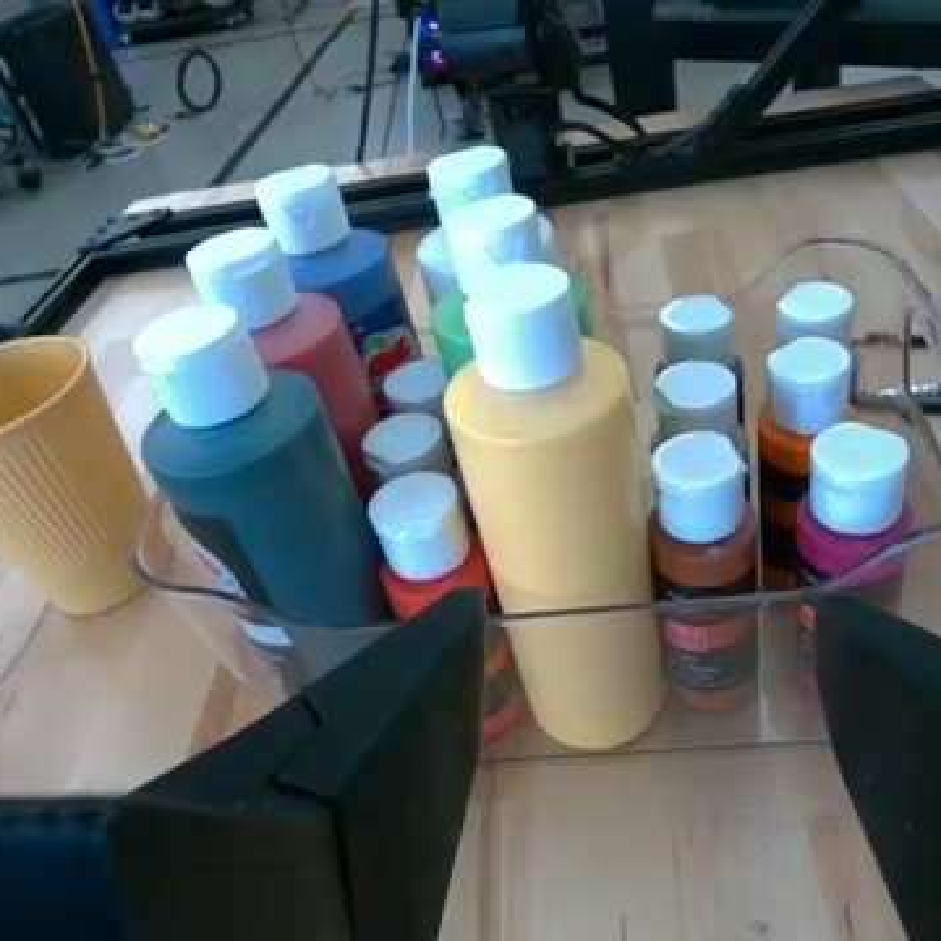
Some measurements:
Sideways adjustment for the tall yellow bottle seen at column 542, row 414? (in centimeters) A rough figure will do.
2 centimeters left, roughly.
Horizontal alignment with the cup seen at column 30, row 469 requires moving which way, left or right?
That's left.
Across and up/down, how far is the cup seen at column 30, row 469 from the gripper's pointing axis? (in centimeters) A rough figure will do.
Move the gripper 23 centimeters left and 5 centimeters down.
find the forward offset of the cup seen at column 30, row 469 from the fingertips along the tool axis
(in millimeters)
About 216 millimeters, forward only.
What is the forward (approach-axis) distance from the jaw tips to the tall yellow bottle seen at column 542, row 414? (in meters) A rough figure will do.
0.10 meters more.
